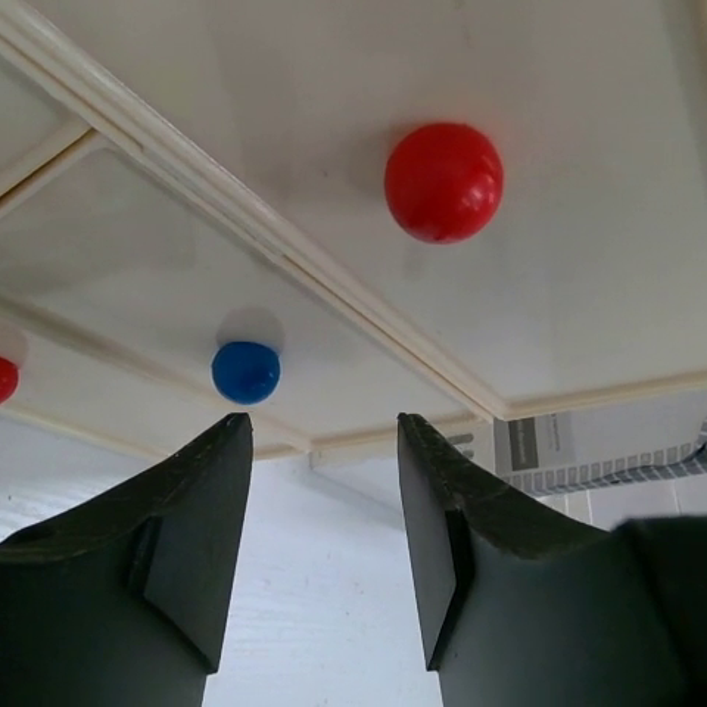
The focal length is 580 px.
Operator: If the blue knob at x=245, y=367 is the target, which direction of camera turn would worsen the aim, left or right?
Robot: right
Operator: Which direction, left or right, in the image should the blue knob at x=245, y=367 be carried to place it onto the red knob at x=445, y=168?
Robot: right
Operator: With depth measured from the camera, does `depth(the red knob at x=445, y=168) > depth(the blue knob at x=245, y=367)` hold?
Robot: no
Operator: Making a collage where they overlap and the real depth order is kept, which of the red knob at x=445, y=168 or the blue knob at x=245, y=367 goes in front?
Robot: the red knob
